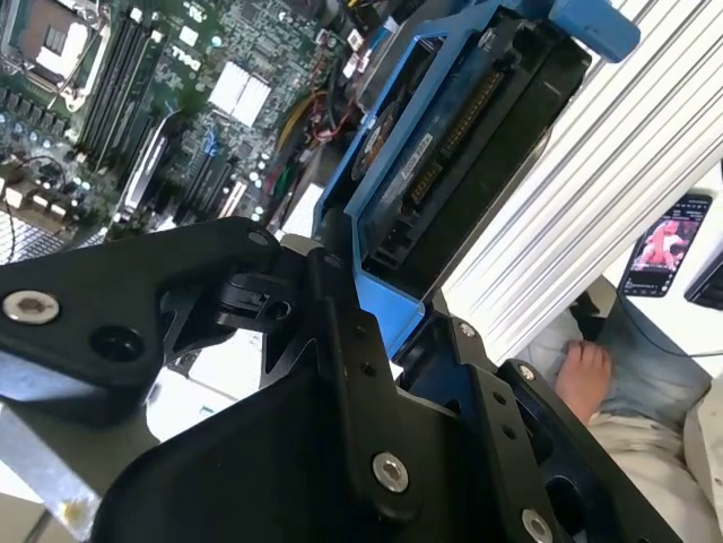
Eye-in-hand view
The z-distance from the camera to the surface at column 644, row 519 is 8.4 cm.
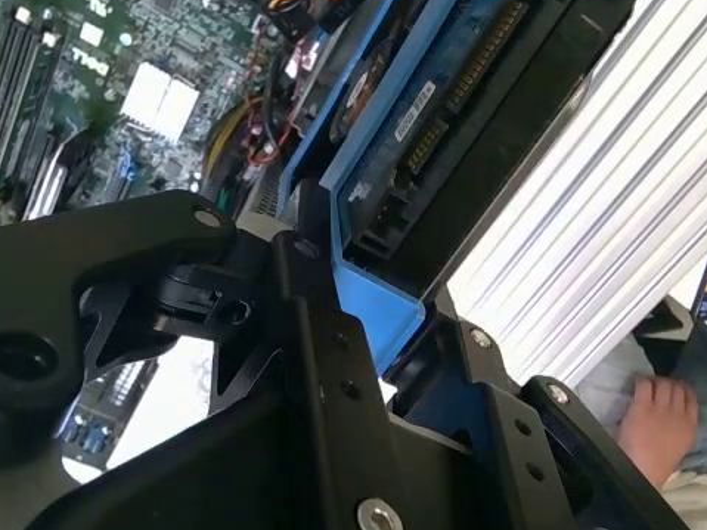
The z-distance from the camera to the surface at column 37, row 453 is 6.6 cm.
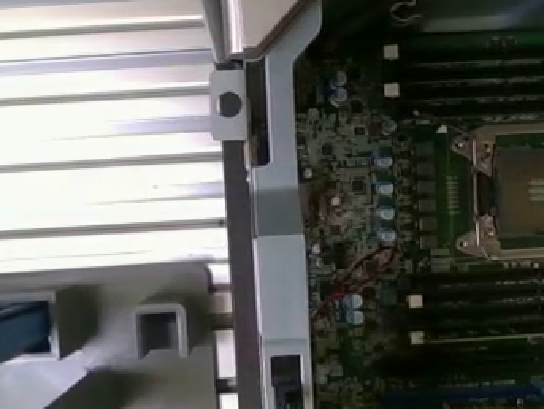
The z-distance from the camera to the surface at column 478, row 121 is 36.0 cm.
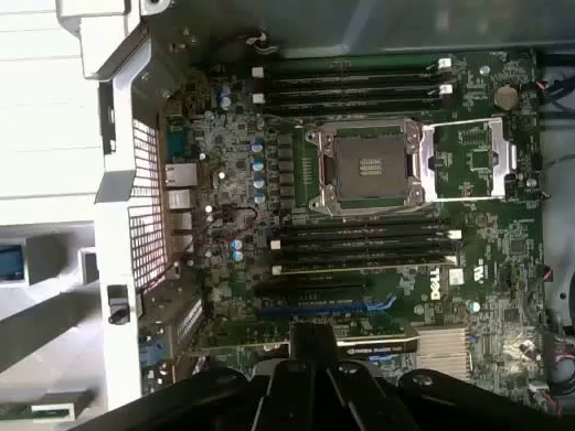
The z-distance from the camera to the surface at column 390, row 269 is 36.2 cm.
